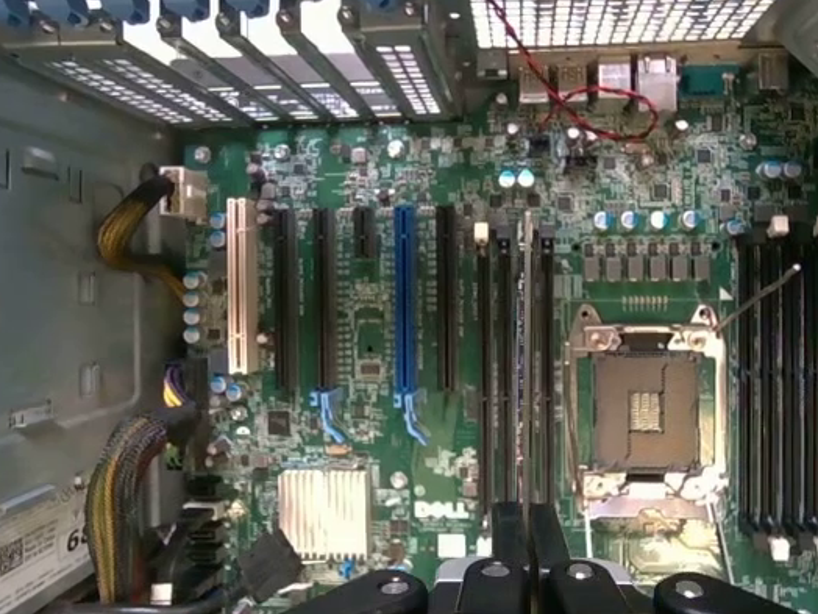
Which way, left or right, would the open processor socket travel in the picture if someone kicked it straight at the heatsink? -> left
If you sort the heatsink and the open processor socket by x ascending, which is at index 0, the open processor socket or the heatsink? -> the heatsink
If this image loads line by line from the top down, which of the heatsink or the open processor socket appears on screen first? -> the open processor socket
